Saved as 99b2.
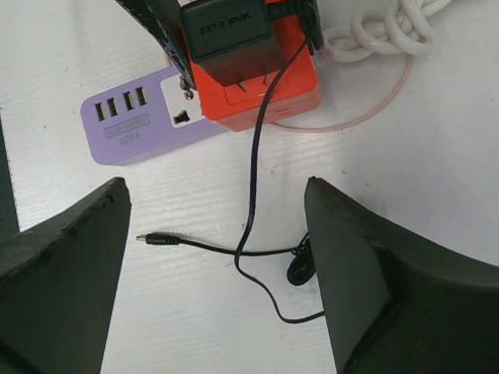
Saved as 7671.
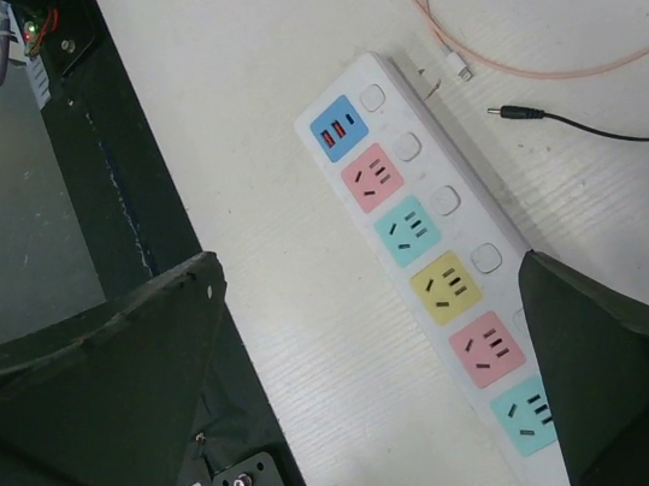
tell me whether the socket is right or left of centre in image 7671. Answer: Right.
